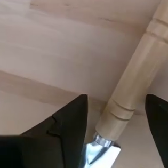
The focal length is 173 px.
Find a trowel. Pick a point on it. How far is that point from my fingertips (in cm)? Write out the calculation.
Where the fingertips would meet: at (118, 103), depth ≈ 11.0 cm
Trowel: at (143, 69), depth ≈ 9.8 cm
Forward = object depth − fingertip depth = 9.8 − 11.0 = -1.2 cm
Right of the fingertips ≈ 1.4 cm
Down from the fingertips ≈ -2.2 cm
Distance = √(forward² + right² + down²) = √((-1.2)² + 1.4² + (-2.2)²) = 2.9 cm
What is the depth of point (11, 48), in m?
0.118
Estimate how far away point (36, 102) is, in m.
0.123
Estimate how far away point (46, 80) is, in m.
0.119
